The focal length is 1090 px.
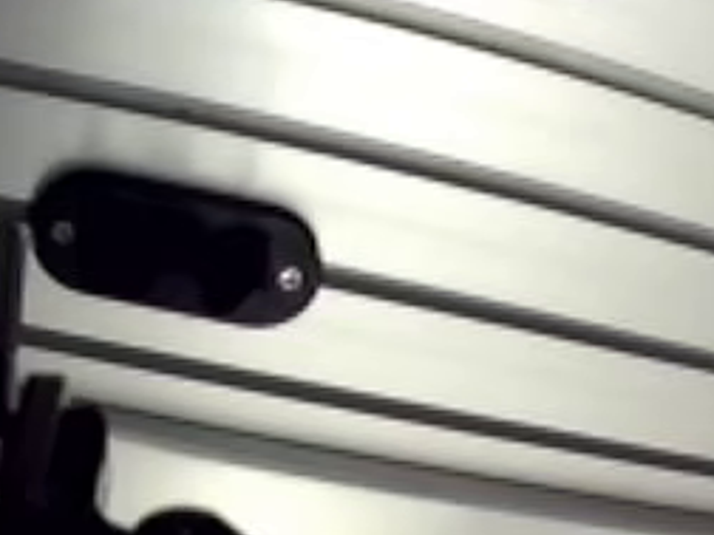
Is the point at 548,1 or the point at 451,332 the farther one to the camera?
the point at 451,332

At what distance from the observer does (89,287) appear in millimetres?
370

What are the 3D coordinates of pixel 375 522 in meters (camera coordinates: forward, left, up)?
(0.438, -0.009, -0.104)

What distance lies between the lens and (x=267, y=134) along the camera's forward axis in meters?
0.377

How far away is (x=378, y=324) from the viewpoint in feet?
1.347

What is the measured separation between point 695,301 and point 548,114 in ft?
0.343

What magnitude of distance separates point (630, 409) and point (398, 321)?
11.1 cm

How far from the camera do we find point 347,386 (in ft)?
1.380

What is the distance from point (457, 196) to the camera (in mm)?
390

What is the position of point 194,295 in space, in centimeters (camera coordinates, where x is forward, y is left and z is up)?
(35.4, 5.3, -0.9)

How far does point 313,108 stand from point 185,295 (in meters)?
0.077

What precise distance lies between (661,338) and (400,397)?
0.109 meters

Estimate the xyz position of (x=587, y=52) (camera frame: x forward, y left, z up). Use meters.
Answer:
(0.377, -0.084, 0.076)

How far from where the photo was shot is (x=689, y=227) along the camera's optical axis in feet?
1.357

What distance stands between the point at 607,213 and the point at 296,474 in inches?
6.21

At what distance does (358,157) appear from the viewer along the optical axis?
15.10 inches

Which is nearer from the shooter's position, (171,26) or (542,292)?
(171,26)

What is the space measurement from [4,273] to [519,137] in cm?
24.0

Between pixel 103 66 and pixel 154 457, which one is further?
pixel 154 457

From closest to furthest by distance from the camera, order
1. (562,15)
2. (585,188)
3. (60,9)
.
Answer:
(60,9) < (562,15) < (585,188)

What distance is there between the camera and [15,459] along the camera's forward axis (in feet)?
0.453

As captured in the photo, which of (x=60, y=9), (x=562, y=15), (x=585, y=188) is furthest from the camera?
(x=585, y=188)

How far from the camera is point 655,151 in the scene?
0.391 metres
